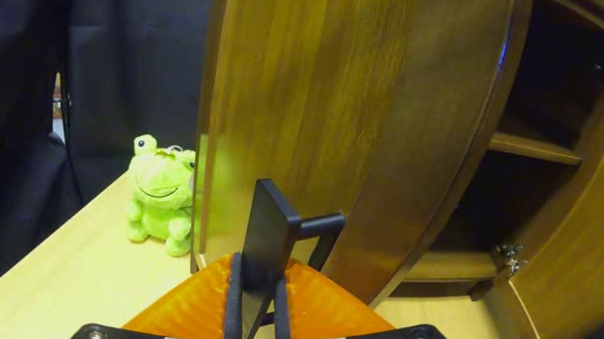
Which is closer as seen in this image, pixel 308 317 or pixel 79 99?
pixel 308 317

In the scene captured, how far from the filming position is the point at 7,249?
0.44 metres

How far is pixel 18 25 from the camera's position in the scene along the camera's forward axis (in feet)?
0.98

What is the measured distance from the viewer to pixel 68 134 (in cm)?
55.4

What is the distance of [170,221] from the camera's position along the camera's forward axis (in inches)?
19.37

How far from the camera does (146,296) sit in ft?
1.36

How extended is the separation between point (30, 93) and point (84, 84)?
0.13m

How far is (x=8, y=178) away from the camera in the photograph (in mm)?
423

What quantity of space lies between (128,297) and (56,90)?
0.48m

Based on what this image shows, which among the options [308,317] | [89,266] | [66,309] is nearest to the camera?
[308,317]

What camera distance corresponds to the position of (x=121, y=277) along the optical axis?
0.43 metres

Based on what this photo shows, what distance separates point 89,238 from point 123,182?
200 millimetres

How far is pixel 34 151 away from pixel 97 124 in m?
0.16

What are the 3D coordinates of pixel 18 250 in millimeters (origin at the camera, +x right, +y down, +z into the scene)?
(-587, 243, 469)

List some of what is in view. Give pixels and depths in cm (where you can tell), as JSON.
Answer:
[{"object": "wooden floor", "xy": [71, 288], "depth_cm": 36.3}, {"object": "dark handle", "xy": [275, 229]}]

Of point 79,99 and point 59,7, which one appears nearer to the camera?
point 59,7

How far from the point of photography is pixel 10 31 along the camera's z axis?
0.950 ft

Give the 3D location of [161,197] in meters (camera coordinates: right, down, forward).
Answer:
(-0.212, 0.056, 0.457)
